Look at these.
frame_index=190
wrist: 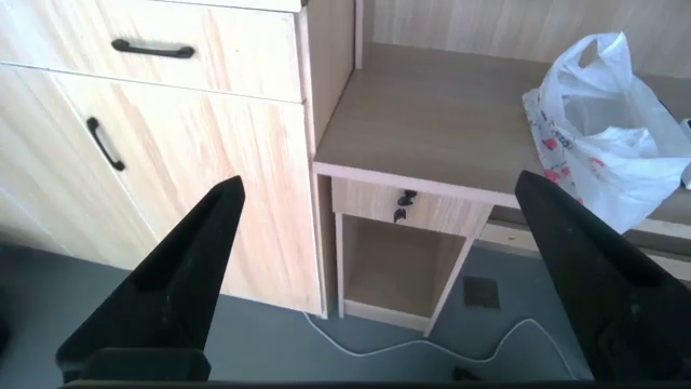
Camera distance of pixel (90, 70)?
54.8cm.
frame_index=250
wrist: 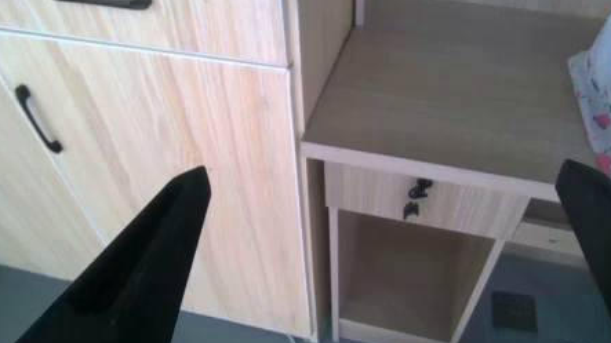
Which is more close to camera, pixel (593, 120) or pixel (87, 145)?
Pixel (593, 120).
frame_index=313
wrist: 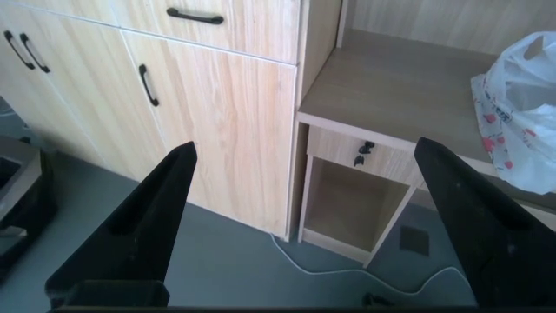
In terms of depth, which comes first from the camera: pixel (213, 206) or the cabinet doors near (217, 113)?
The cabinet doors near (217, 113).
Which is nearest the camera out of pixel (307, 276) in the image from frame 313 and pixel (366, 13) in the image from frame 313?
Pixel (366, 13) in the image from frame 313.
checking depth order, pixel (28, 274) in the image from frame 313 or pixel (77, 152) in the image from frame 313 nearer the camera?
Pixel (28, 274) in the image from frame 313.
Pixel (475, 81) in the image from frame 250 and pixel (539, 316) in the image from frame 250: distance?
70.8cm.
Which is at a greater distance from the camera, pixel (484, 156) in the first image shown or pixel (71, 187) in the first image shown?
Pixel (71, 187) in the first image shown.
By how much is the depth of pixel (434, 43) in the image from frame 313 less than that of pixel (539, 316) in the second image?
25.7cm.
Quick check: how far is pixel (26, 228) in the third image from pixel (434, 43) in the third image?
165.0cm.
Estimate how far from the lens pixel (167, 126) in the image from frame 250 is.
64.9cm.
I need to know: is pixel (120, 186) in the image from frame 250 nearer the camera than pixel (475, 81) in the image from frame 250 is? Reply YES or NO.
NO.
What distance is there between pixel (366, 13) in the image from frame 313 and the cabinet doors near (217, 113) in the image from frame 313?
52.2cm.
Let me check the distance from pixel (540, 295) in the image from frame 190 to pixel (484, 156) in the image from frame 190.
73.9cm.
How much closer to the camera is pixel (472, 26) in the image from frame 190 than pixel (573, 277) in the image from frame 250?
34.8cm.
